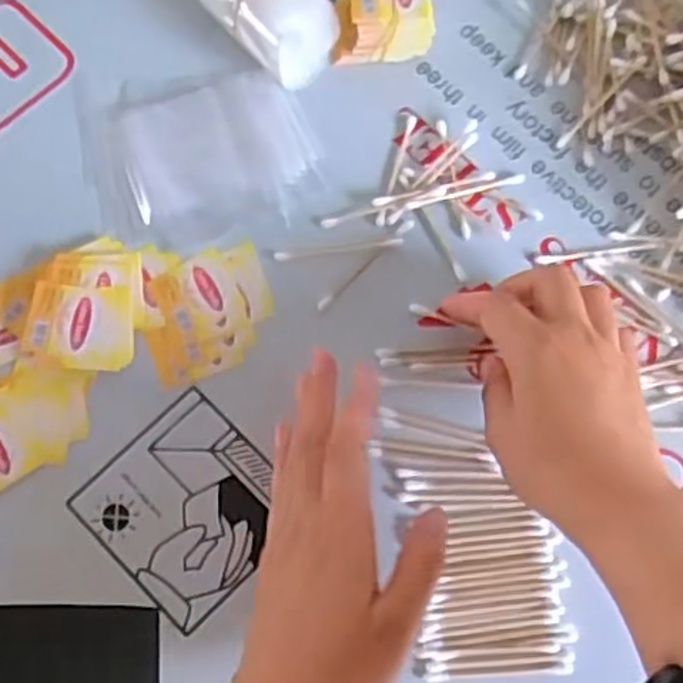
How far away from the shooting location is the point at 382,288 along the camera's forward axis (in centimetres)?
48.3

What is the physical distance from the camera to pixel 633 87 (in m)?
0.52

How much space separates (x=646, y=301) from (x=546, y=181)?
8.8cm

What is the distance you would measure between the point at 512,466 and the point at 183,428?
0.17 metres

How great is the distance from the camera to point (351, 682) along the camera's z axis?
351mm

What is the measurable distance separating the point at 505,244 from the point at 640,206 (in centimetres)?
8.2

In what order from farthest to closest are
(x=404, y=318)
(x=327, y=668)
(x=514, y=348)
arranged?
(x=404, y=318), (x=514, y=348), (x=327, y=668)

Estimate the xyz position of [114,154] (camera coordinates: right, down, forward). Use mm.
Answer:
(-130, -107, 497)

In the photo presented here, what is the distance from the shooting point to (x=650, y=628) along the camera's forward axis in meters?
0.32

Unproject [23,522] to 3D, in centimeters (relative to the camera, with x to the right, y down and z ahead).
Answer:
(-16.2, 9.2, 43.6)

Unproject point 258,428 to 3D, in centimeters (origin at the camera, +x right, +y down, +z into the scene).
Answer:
(-4.4, 4.6, 45.9)

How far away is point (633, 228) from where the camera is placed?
497mm

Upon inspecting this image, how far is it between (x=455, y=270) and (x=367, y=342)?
65mm

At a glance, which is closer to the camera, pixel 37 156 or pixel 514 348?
pixel 514 348

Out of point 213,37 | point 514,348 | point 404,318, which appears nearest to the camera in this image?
point 514,348

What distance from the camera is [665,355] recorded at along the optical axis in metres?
0.48

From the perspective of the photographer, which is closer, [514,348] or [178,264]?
[514,348]

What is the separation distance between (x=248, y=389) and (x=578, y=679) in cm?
21.8

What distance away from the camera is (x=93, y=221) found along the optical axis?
48.9cm

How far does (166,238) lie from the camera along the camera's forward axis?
0.48m

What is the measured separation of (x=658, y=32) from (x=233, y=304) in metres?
0.29

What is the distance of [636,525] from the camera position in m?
0.34

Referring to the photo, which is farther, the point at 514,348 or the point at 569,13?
the point at 569,13
